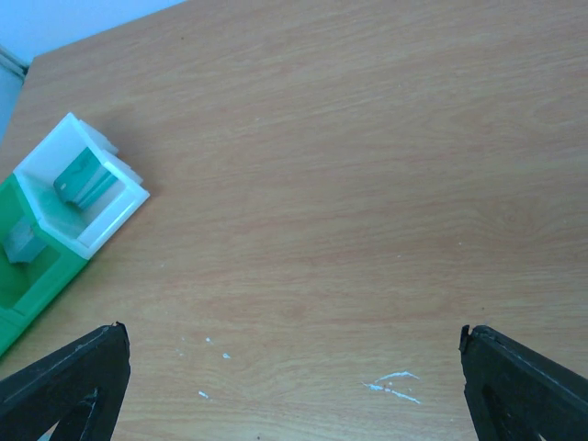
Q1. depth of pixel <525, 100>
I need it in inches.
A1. Approximately 14.5 inches.

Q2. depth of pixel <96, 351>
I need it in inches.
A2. Approximately 3.2 inches.

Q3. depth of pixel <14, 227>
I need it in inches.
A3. Approximately 21.7 inches.

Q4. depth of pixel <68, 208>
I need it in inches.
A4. Approximately 20.8 inches.

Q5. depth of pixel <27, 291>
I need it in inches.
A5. Approximately 18.2 inches.

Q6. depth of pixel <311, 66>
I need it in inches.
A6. Approximately 19.2 inches.

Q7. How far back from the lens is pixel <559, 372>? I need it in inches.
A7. Approximately 2.6 inches.

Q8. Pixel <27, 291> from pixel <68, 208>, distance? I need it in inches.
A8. Approximately 5.1 inches.

